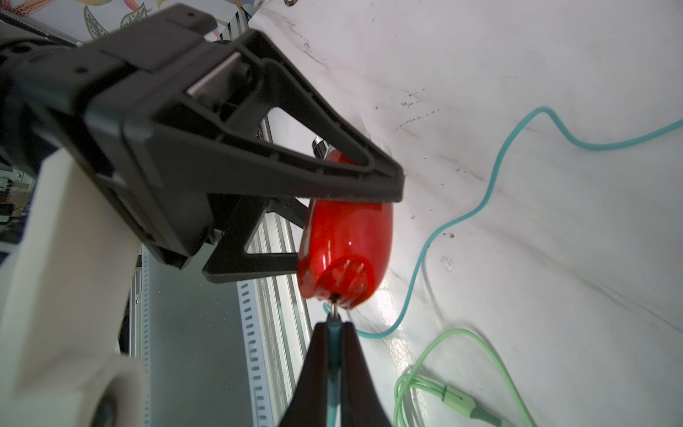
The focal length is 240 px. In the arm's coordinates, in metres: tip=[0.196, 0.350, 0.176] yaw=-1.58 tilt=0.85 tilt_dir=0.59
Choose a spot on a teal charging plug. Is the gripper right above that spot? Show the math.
Teal charging plug: pixel (333, 343)
Where the gripper would land: (425, 293)
Gap right in the image: about 0.006 m (measured parallel to the ground, though from here the point appears left of the landing spot)
Gap up in the image: about 0.003 m
Image right, in the arm's axes = (cos(yaw), sin(yaw)) = (cos(-1.58), sin(-1.58)) = (-0.009, -1.000)
Image up, in the arm's axes = (-sin(yaw), cos(yaw)) = (1.000, -0.009)
Move = gap right * image right + gap up * image up = 0.006 * (-0.009, -1.000) + 0.003 * (1.000, -0.009) = (0.003, -0.006) m
Goal = tip + move = (0.196, 0.350) + (0.003, -0.006) = (0.199, 0.344) m
Length of the move = sqrt(0.003^2 + (-0.006)^2) = 0.007 m
Lined up (within 0.02 m)? 0.007 < 0.02, so yes
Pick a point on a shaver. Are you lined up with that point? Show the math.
Shaver: pixel (347, 236)
Where the gripper would land: (425, 293)
Gap right in the image: about 0.011 m (measured parallel to the ground, though from here the point appears left of the landing spot)
Gap up in the image: about 0.037 m
Image right, in the arm's axes = (cos(yaw), sin(yaw)) = (cos(-1.58), sin(-1.58)) = (-0.009, -1.000)
Image up, in the arm's axes = (-sin(yaw), cos(yaw)) = (1.000, -0.009)
Move = gap right * image right + gap up * image up = 0.011 * (-0.009, -1.000) + 0.037 * (1.000, -0.009) = (0.037, -0.011) m
Goal = tip + move = (0.196, 0.350) + (0.037, -0.011) = (0.233, 0.339) m
Length of the move = sqrt(0.037^2 + (-0.011)^2) = 0.039 m
Lined up (within 0.02 m)? 0.039 >= 0.02, so no
